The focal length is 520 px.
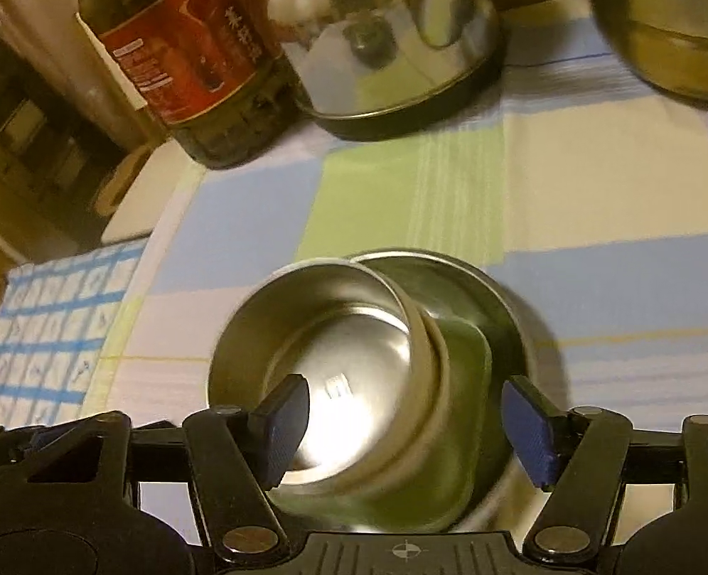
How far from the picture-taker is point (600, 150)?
0.365 metres

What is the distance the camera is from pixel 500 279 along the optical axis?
0.346 meters

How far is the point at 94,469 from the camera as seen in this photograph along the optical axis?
0.081m

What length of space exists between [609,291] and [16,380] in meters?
1.316

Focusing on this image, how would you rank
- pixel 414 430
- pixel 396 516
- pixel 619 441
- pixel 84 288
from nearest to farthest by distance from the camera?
pixel 619 441
pixel 414 430
pixel 396 516
pixel 84 288

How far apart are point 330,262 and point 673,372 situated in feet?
0.651

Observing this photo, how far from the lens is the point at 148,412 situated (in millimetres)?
425

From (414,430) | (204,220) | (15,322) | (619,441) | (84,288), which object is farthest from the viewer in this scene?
(15,322)

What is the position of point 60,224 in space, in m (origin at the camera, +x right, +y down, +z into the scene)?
(-1.224, -0.240, 1.952)

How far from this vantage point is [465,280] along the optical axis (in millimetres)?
327

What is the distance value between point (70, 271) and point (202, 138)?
0.929m

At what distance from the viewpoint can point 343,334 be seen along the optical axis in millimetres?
307

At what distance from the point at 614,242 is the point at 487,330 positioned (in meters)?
0.105

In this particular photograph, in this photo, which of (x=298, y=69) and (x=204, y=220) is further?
(x=204, y=220)

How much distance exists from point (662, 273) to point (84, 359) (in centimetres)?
106.2

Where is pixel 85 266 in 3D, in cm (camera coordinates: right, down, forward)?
(-69.0, -4.5, 123.9)

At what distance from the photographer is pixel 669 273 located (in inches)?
11.26

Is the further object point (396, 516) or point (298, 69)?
point (298, 69)

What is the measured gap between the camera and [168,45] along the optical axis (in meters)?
0.457

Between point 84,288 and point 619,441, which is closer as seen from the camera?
point 619,441

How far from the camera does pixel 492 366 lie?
1.000 feet

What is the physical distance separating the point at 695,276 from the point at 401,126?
0.965 feet

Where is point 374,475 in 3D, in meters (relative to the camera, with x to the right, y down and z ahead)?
(0.008, 0.087, 0.237)
